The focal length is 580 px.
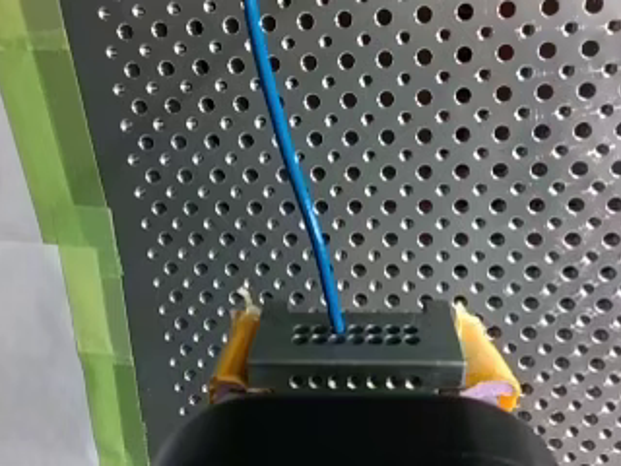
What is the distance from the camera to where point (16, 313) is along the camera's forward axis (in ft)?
1.37

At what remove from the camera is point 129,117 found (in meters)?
0.34

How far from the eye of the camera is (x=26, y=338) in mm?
426

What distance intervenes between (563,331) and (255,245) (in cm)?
19.2

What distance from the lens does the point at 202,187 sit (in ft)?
1.15

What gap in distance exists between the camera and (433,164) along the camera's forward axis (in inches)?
12.45

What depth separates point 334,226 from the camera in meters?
0.34

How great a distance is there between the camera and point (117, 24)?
12.84 inches

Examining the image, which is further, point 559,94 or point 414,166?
point 414,166

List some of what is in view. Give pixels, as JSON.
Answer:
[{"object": "black rectangular connector", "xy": [356, 336]}]

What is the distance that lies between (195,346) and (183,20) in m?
0.20

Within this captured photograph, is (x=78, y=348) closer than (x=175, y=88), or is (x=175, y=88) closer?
(x=175, y=88)

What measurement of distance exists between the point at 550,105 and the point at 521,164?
0.107 ft

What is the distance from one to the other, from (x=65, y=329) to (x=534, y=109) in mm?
332

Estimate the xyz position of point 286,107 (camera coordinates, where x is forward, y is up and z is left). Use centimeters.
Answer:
(32.2, 6.8, 1.3)

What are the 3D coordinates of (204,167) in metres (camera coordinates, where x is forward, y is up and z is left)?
(0.345, 0.038, 0.061)

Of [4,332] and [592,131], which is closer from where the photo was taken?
[592,131]

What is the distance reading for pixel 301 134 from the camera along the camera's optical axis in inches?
12.84
